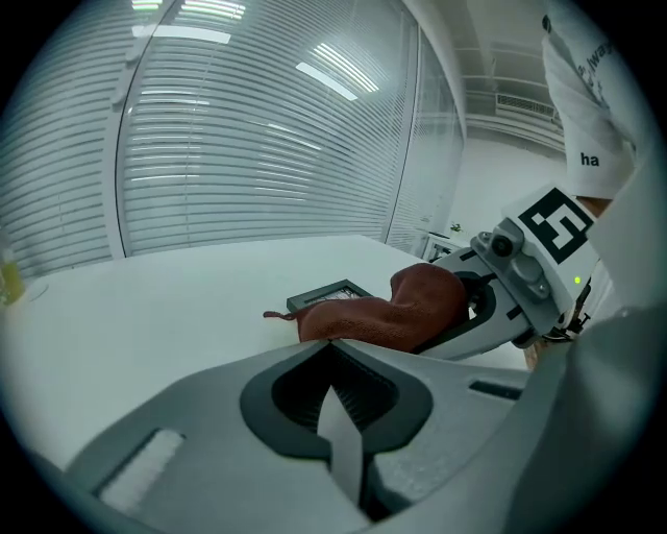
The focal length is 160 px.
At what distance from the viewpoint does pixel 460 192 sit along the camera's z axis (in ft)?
6.386

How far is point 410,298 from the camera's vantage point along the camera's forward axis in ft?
0.443

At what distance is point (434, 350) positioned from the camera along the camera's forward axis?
0.109m

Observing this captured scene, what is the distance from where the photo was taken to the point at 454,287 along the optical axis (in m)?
0.123

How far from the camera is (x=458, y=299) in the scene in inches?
4.72

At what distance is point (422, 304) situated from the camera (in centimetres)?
12.5

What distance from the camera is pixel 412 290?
0.453 ft

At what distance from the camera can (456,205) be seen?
2049mm

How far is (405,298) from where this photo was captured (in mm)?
138
